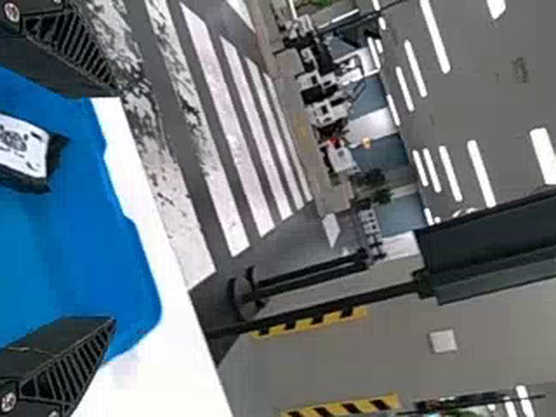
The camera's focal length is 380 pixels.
Pixel (x=386, y=278) and pixel (x=185, y=32) differ in depth, and the closer of them is pixel (x=386, y=278).
The z-distance from the camera to pixel (x=407, y=388) is 236 centimeters.
From pixel (x=386, y=278) to pixel (x=551, y=171) it is 240 centimeters.
When pixel (x=113, y=223) and pixel (x=480, y=18) are compared by camera distance, the farther is pixel (x=480, y=18).
Of pixel (x=551, y=171) and pixel (x=504, y=120), the one with the larger depth is pixel (x=504, y=120).
In the real scene, pixel (x=480, y=18) and pixel (x=504, y=120) are separated by 119 centimeters, point to point.
